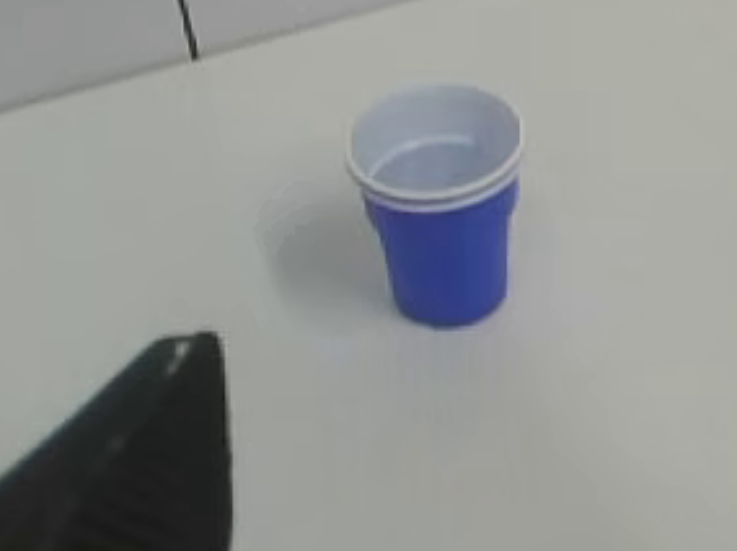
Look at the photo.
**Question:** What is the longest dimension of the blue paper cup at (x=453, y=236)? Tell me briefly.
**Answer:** 83 millimeters or so.

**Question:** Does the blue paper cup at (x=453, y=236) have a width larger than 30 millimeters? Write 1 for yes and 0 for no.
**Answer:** 1

